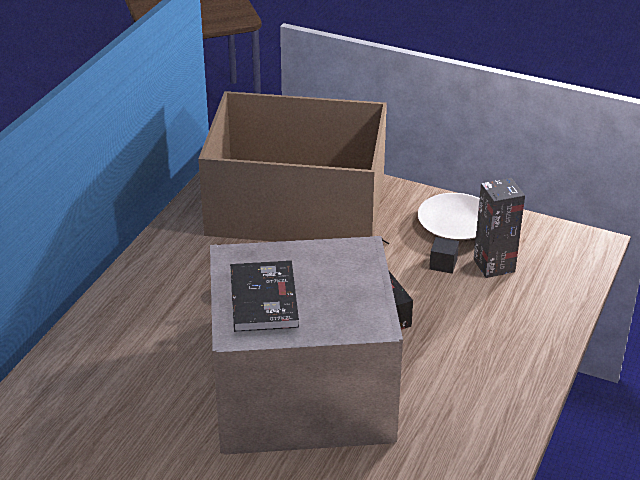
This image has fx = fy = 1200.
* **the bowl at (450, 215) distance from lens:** 291cm.
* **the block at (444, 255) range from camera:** 272cm.
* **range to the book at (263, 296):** 224cm.
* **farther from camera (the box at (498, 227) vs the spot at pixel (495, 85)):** The spot at pixel (495, 85).
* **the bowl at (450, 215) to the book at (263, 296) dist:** 81cm.
